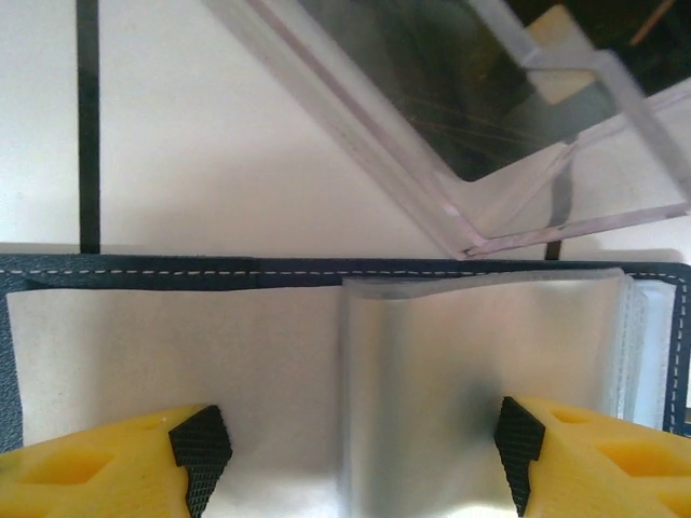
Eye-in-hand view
Next, the distance between pixel [25, 125] and the card holder at pixel [162, 268]. Use mm. 36
Order pixel [417, 465] and pixel [160, 446] by distance to the camera: which is closest? pixel [160, 446]
So how far away from us is pixel [628, 436] in this picture? Use mm. 70
